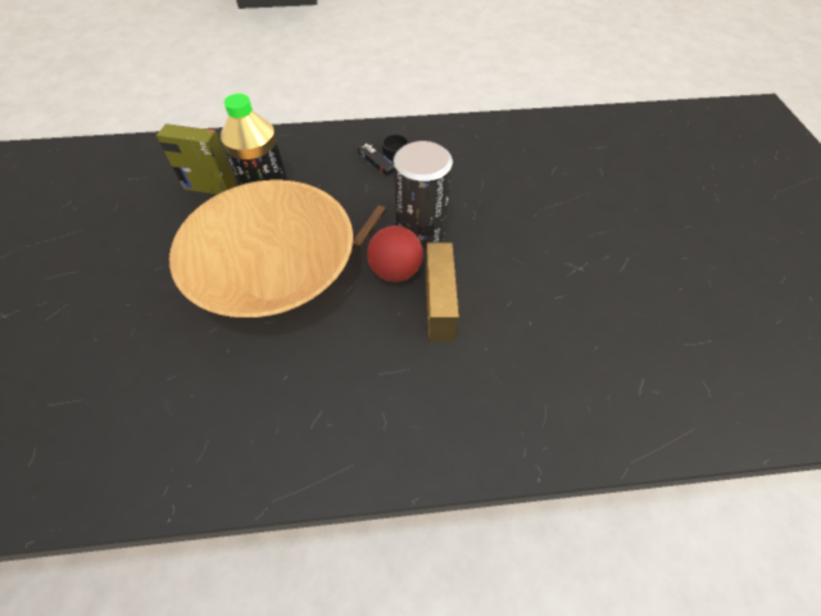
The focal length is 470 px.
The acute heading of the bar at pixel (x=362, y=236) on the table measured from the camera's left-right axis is 65°.
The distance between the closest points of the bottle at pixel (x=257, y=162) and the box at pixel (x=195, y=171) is 16 millimetres.
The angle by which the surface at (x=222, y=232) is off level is 45°.
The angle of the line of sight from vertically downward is 34°.
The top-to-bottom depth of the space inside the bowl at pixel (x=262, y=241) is 59 millimetres.
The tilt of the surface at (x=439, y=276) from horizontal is 0°.
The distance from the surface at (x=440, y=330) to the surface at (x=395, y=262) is 94 millimetres.
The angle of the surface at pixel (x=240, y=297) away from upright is 49°.
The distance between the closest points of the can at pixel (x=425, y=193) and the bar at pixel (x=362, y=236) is 27 millimetres.
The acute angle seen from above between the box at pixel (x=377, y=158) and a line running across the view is 50°.
